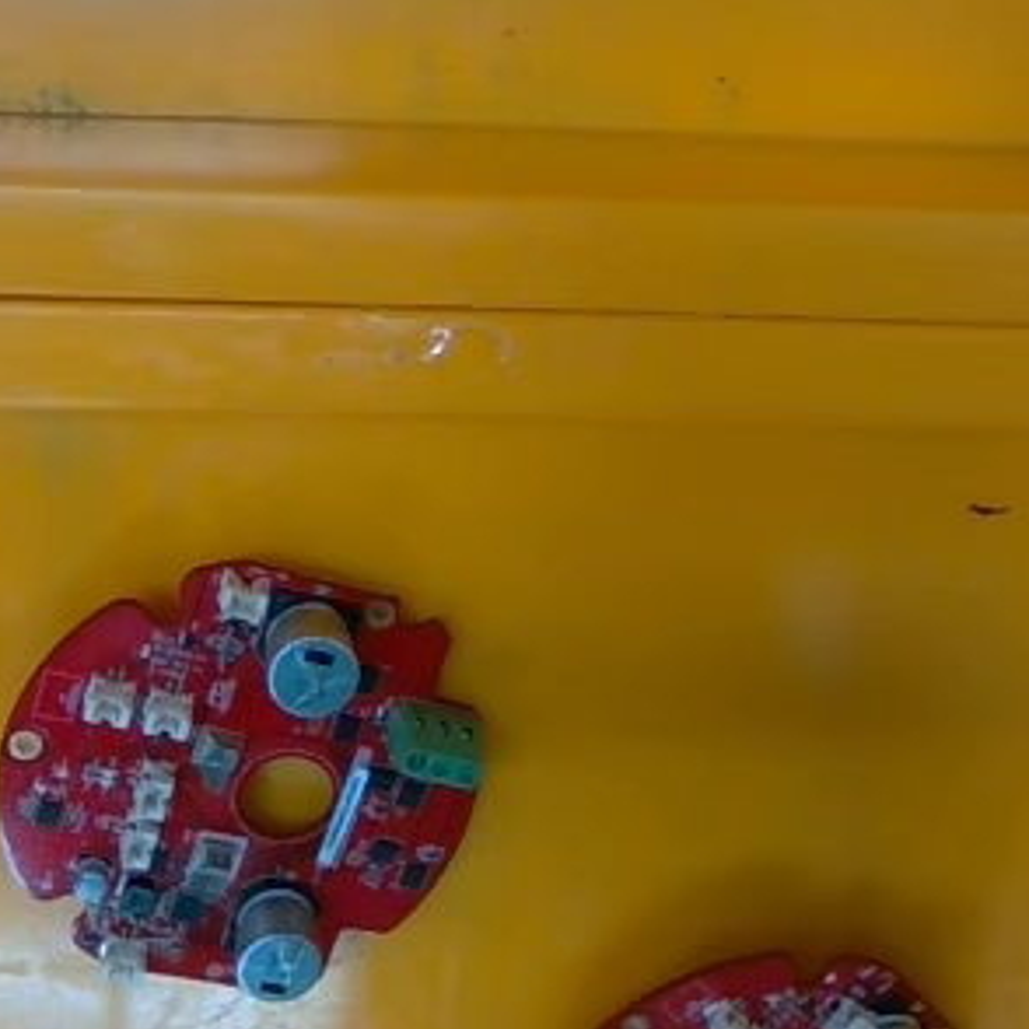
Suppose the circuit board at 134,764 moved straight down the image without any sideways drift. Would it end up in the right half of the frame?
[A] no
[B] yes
[A] no

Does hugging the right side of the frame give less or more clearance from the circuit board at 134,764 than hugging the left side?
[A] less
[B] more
[B] more

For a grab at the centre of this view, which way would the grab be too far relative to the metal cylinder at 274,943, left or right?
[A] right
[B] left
[A] right

